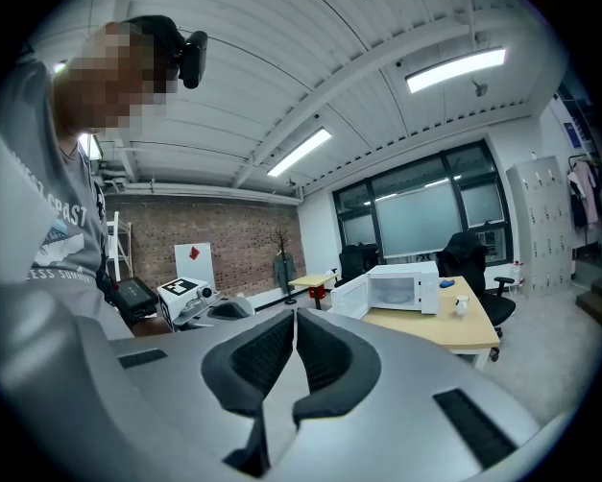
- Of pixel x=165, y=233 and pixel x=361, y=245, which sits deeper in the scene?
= pixel x=361, y=245
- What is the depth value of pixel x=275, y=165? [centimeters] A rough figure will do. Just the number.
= 202
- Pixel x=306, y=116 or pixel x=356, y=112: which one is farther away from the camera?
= pixel x=356, y=112
